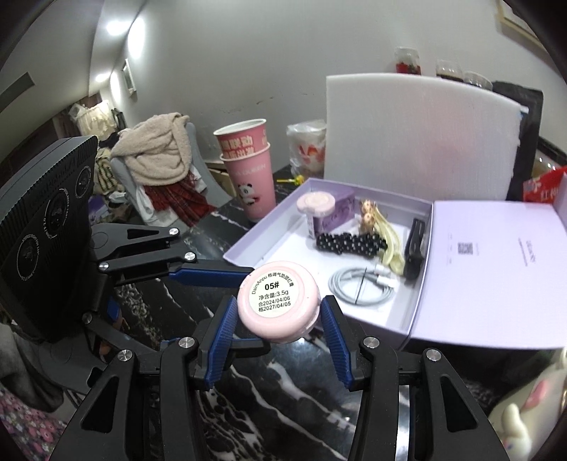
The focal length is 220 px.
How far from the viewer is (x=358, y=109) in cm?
30.1

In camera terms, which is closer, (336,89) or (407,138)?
(407,138)

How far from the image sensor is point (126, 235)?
129 millimetres

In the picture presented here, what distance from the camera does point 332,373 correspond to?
18.2 cm

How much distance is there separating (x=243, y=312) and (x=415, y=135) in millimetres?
323

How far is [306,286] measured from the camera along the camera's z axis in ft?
0.376

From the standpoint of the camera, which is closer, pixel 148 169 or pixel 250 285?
pixel 250 285

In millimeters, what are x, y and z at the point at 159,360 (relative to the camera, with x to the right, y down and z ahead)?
(-47, 46, 67)

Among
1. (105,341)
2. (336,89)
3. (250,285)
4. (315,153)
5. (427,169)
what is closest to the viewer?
(105,341)

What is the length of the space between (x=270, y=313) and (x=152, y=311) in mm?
261

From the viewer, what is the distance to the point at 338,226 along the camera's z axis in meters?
0.340

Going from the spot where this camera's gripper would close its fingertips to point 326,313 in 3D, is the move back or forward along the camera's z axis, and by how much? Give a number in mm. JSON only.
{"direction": "back", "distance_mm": 27}

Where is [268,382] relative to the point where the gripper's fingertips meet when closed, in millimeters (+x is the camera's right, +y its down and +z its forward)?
(-12, 103, 57)

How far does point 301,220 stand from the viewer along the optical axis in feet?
1.225

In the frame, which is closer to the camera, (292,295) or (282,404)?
(292,295)

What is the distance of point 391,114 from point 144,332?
490 mm

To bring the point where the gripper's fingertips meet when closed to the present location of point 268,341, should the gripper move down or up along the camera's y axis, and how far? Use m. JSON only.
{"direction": "down", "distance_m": 0.018}

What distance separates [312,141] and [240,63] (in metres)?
0.531

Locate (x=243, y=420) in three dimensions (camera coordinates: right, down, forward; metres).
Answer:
(-0.034, 0.171, 0.156)

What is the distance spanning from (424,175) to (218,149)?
3.239 ft

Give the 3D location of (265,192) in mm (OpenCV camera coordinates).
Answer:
(-24, -85, 363)

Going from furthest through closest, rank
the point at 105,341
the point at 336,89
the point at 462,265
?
the point at 336,89 → the point at 462,265 → the point at 105,341

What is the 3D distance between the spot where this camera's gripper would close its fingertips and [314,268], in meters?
0.165

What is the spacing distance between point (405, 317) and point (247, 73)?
846 millimetres

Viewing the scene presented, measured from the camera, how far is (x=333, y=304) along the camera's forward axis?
0.105 m

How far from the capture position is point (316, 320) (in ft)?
0.374

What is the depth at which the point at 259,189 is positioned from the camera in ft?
1.160
